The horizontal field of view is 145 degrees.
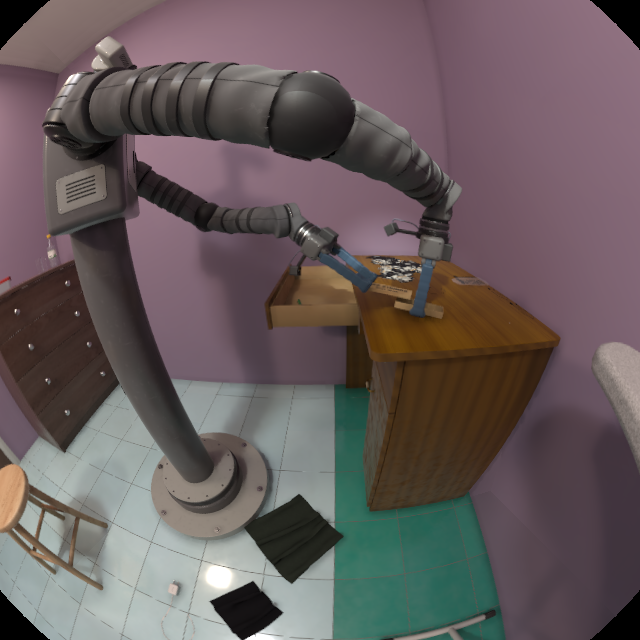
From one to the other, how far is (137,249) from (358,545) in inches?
67.82

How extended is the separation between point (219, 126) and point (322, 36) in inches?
47.77

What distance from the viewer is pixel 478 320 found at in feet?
1.614

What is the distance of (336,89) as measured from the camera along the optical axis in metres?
0.158

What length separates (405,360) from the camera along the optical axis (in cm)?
41.3

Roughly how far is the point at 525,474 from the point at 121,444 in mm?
1765

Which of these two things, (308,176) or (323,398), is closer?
(308,176)

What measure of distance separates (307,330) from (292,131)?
1145 millimetres

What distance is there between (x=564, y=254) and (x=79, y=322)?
2178mm

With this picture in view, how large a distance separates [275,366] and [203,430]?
54.5 cm

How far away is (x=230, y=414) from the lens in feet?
4.079

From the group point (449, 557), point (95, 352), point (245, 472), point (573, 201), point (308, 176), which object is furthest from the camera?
point (95, 352)

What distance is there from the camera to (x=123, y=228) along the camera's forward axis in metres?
0.428

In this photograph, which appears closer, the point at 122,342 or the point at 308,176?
the point at 122,342

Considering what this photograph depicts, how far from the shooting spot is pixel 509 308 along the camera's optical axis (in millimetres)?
541

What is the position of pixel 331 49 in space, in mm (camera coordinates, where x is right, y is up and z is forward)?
(52, 1224, 667)

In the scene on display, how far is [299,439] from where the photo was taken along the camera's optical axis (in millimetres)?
1097

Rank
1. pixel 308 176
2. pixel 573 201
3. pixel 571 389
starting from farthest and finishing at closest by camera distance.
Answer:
pixel 308 176
pixel 571 389
pixel 573 201

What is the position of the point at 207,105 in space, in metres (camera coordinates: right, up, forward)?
(-0.104, 0.198, 0.157)

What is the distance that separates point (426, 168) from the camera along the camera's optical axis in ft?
0.907

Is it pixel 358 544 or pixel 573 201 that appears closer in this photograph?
pixel 573 201

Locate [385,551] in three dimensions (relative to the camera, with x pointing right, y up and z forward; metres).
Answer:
(0.225, -0.796, 0.588)

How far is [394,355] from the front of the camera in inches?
16.11
